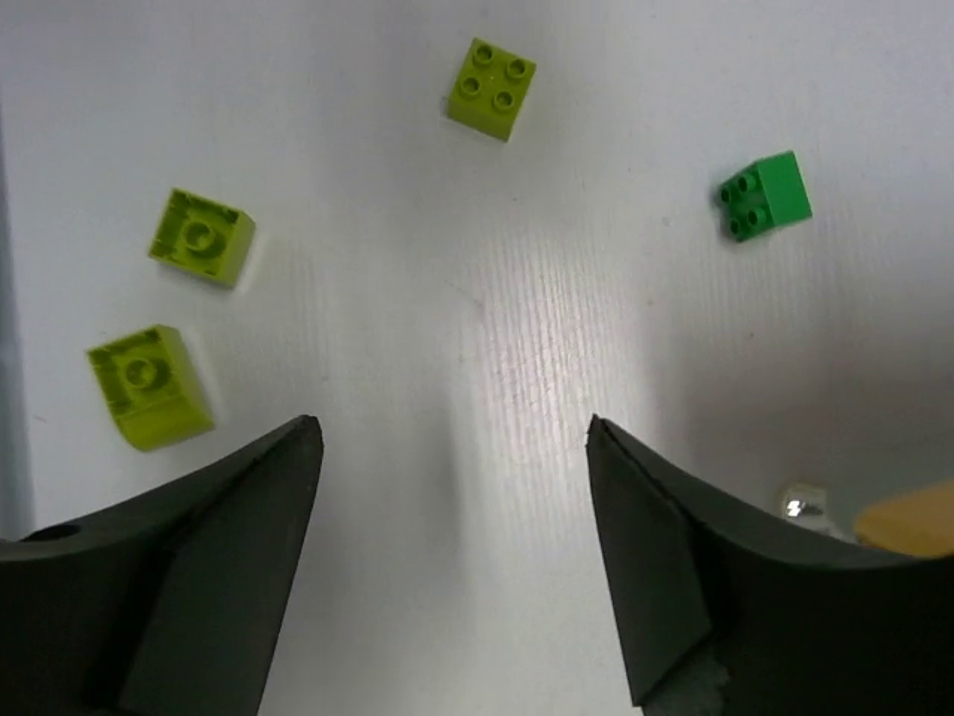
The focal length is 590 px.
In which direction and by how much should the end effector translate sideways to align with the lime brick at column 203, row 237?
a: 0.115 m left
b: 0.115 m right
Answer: a
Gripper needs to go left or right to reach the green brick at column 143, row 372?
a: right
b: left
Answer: b
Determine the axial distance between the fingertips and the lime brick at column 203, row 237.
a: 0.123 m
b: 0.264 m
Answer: a
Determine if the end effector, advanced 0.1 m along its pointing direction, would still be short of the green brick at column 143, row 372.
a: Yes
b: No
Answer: b
